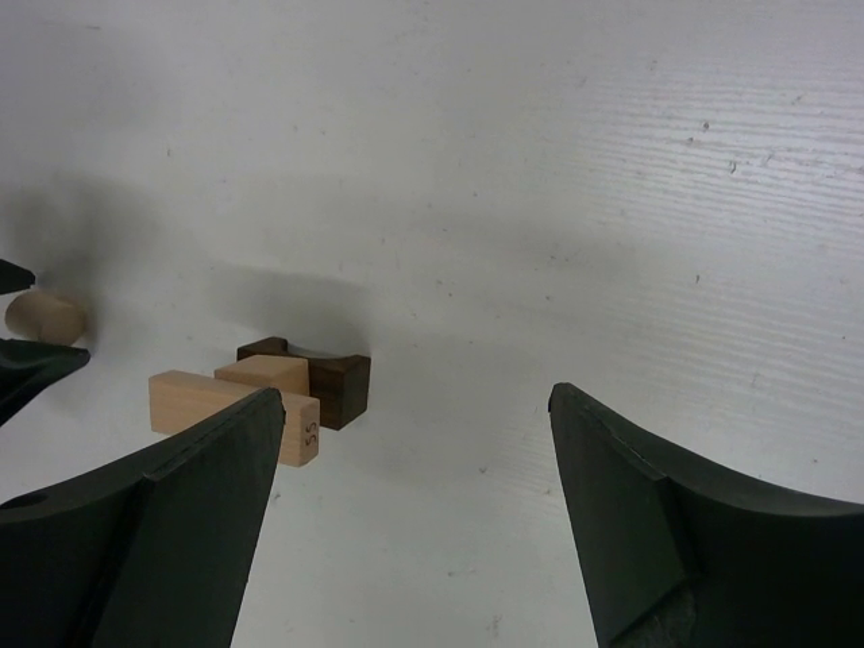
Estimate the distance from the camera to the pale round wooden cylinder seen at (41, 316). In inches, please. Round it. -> 12 inches
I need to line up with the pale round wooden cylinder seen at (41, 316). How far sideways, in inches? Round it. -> Left by 9 inches
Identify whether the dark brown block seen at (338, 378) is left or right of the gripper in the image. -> Left
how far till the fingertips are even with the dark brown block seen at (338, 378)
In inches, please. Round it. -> 2 inches
